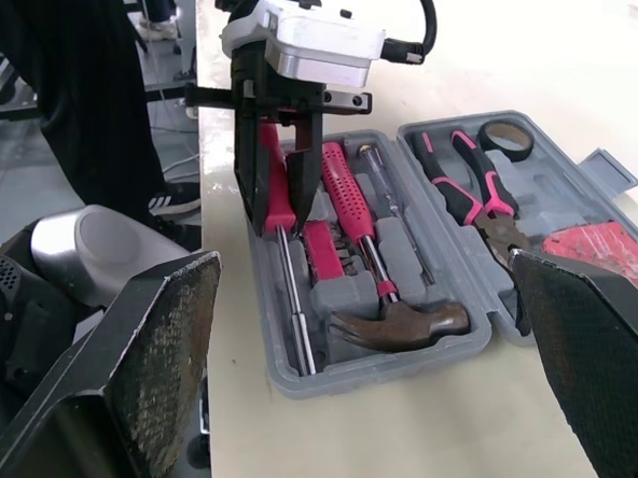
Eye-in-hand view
1. When you look at this picture and think about how far things are from the camera, which would you say is nearer, the red tape measure at (600, 249) or the black tape roll at (503, 139)? Answer in JSON.
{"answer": "red tape measure"}
2. Which one is more distant from the lens: the surface at (226, 381) or the pink-handled pliers at (496, 193)? Answer in JSON.
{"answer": "pink-handled pliers at (496, 193)"}
3. Is the surface at (402, 422) in front of the surface at (560, 222), as seen from the camera? Answer in JSON.
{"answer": true}
4. From this vantage point, how far off is the hammer at (352, 200)? Use centimeters. Round it. Answer in JSON.
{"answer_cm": 29}
5. Distance of the surface at (444, 247) from the lens? Use centimeters. Round it. Answer in JSON.
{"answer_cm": 27}
